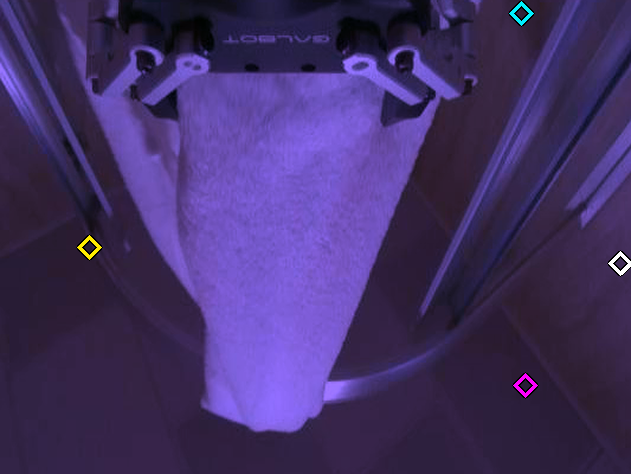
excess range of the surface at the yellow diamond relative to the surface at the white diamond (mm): 331
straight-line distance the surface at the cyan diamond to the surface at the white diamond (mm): 427
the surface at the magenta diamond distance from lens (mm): 1007
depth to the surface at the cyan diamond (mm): 776
